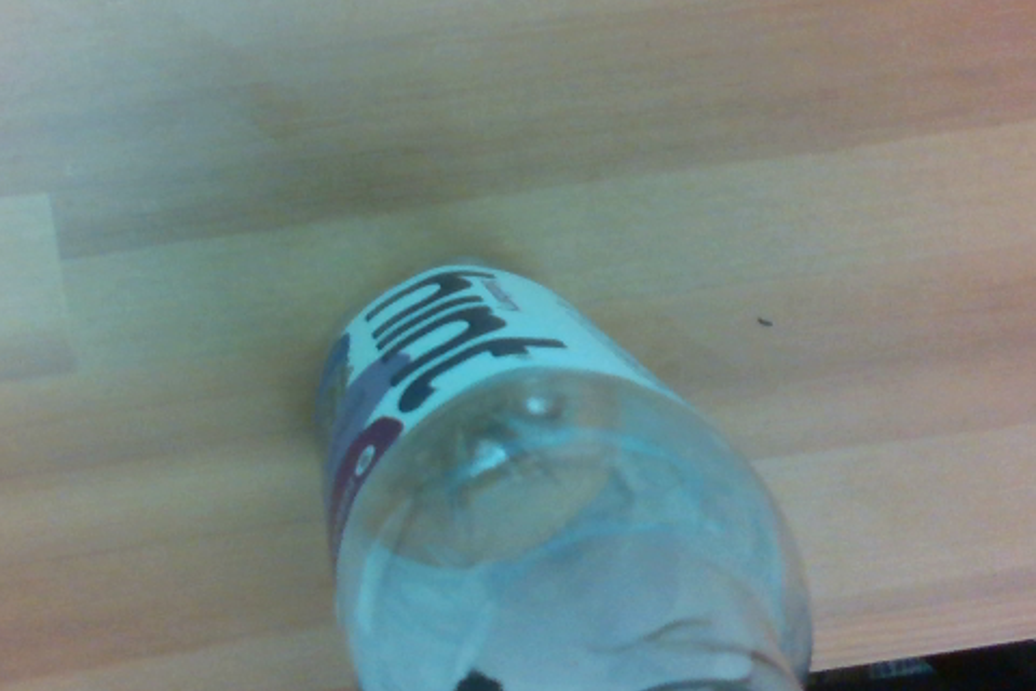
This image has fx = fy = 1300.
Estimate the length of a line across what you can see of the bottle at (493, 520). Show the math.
True span ≈ 6.1 cm
Opposite edges: (331, 537), (767, 494)
Span in pixels = √((767 - 331)² + (537 - 494)²) = 438 px
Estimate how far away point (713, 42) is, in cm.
30.1
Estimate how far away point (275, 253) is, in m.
0.300
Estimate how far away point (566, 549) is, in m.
0.157
